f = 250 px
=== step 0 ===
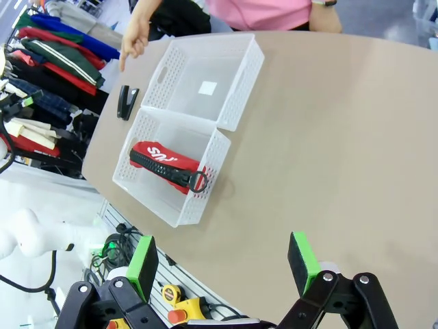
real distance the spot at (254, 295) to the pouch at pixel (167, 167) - 29.4cm
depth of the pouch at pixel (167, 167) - 47.6cm
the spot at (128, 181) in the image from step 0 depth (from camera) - 66.6cm
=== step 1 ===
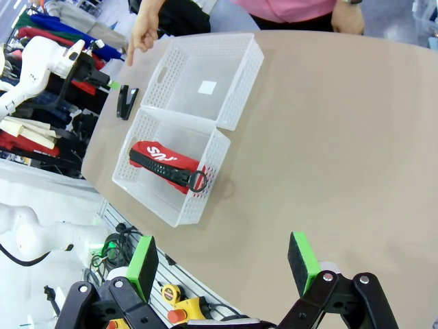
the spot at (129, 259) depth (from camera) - 81.6cm
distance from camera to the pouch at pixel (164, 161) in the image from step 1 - 50.9cm
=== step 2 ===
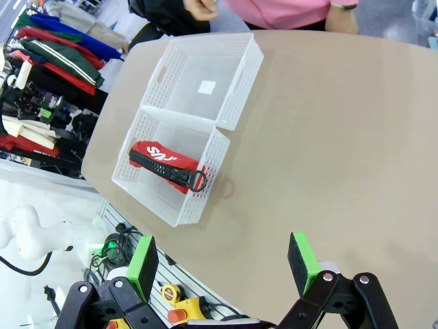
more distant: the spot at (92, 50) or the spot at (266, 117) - The spot at (92, 50)
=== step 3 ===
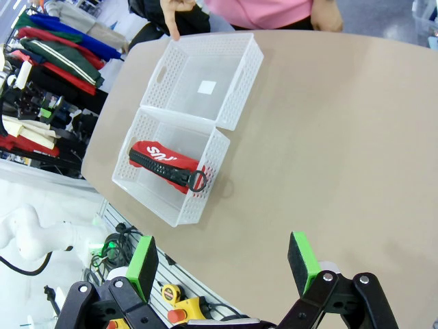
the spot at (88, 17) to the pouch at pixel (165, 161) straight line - 320.5cm
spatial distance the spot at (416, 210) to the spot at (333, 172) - 15.8cm
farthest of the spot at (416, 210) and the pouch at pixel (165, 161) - The pouch at pixel (165, 161)
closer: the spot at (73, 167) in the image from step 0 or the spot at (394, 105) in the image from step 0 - The spot at (394, 105) in the image from step 0
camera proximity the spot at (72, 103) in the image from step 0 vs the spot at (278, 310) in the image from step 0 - The spot at (278, 310) in the image from step 0
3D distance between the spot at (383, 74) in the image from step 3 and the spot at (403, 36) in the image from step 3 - 127.7cm
